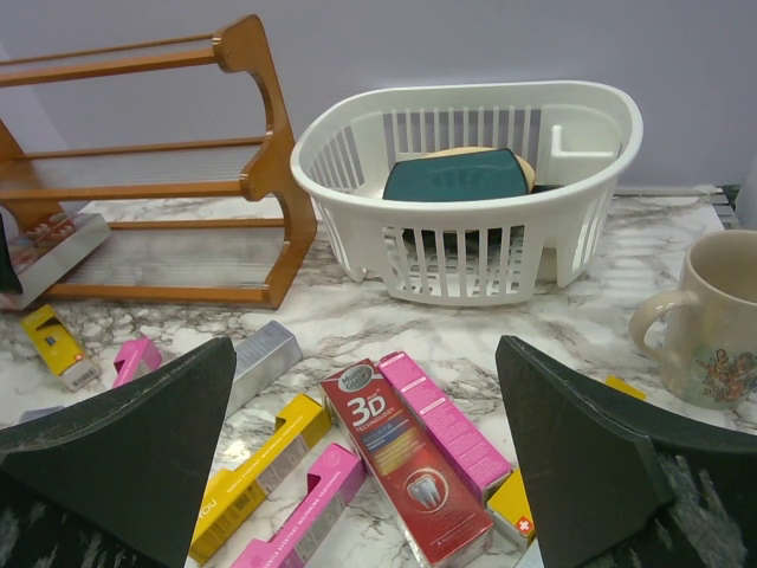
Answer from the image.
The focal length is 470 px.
To tow the mug closer to the centre of the photo, which side of it should the rope be tied to, right or left?
(1) left
(2) right
Answer: 1
If you stood beside the camera facing the same way as the lens, which side is the mug on, left or right?
(1) left
(2) right
Answer: 2
